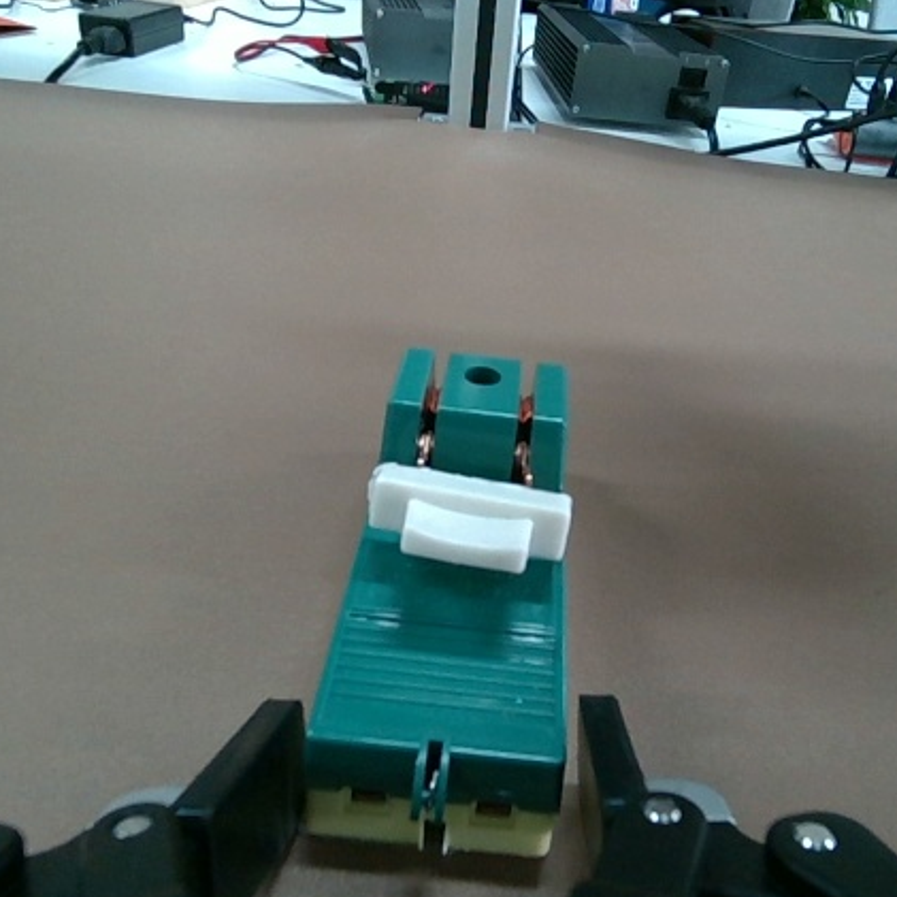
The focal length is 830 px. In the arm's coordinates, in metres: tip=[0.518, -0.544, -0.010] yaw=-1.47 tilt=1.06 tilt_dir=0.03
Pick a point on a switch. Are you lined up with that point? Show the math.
Switch: pixel (454, 644)
Going straight down, the gripper lands at: (440, 739)
Offset right in the image ≈ 0.001 m
Offset up in the image ≈ -0.001 m
Image right, in the arm's axes = (cos(yaw), sin(yaw)) = (cos(-1.47), sin(-1.47)) = (0.101, -0.995)
Image up, in the arm's axes = (-sin(yaw), cos(yaw)) = (0.995, 0.101)
Move = offset right · image right + offset up · image up = 0.001 · (0.101, -0.995) + (-0.001) · (0.995, 0.101) = (-0.001, -0.001) m
New position = tip + move = (0.518, -0.544) + (-0.001, -0.001) = (0.517, -0.545) m
Length of the move = √((-0.001)² + (-0.001)²) = 0.001 m
Lined up (within 0.02 m)? 0.001 < 0.02, so yes
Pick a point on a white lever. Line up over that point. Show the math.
White lever: pixel (467, 523)
Going straight down, the gripper lands at: (440, 739)
Offset right in the image ≈ 0.001 m
Offset up in the image ≈ 0.011 m
Image right, in the arm's axes = (cos(yaw), sin(yaw)) = (cos(-1.47), sin(-1.47)) = (0.101, -0.995)
Image up, in the arm's axes = (-sin(yaw), cos(yaw)) = (0.995, 0.101)
Move = offset right · image right + offset up · image up = 0.001 · (0.101, -0.995) + 0.011 · (0.995, 0.101) = (0.011, 0.000) m
New position = tip + move = (0.518, -0.544) + (0.011, 0.000) = (0.529, -0.544) m
Length of the move = √(0.011² + 0.000²) = 0.011 m
Lined up to begin with (within 0.02 m)? 0.011 < 0.02, so yes
